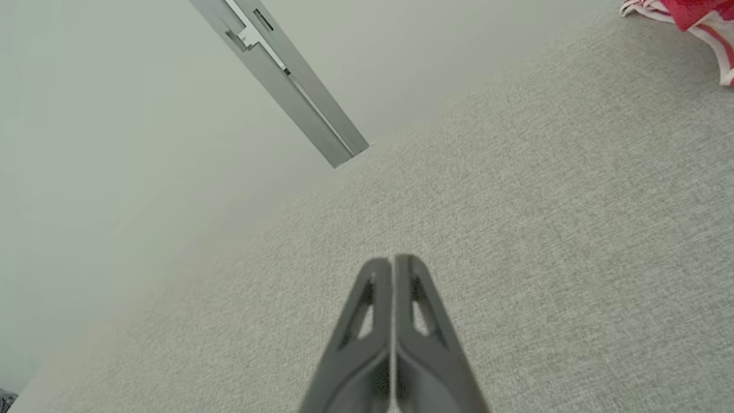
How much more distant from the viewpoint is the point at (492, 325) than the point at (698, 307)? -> About 4.9 cm.
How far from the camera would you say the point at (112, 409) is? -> About 40.8 cm.
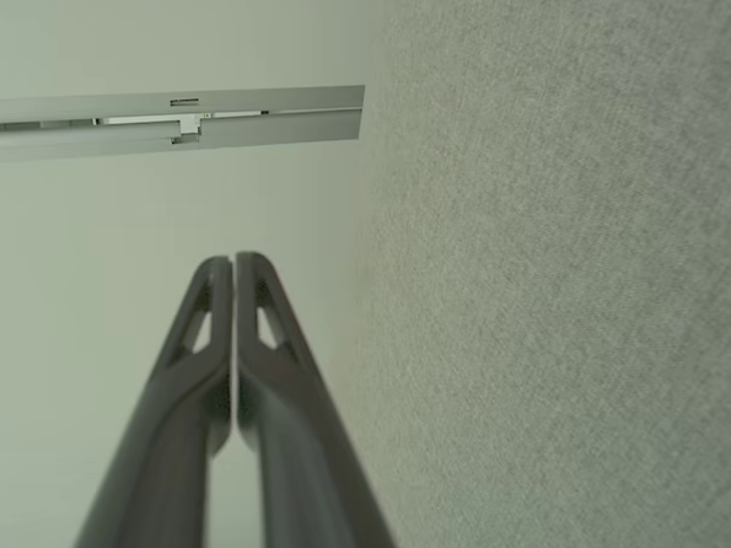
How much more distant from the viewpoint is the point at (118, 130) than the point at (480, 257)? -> About 44.4 cm.
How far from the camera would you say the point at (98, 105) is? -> About 69.0 cm.
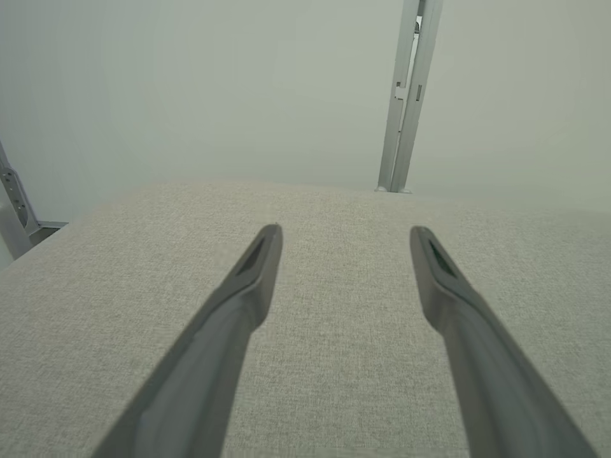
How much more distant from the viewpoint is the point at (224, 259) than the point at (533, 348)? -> About 9.8 cm.
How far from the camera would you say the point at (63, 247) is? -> About 36.7 cm.
